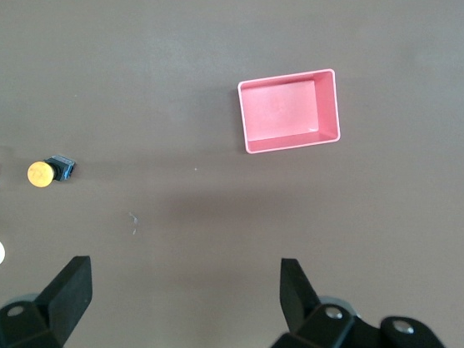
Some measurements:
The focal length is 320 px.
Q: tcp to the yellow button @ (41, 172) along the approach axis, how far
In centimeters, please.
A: The yellow button @ (41, 172) is 32.0 cm ahead.
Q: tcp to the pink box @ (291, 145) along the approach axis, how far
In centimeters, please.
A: The pink box @ (291, 145) is 34.2 cm ahead.
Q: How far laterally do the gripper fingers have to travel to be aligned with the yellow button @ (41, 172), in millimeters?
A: Just about 240 mm left.
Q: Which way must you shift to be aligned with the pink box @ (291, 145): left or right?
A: Right.
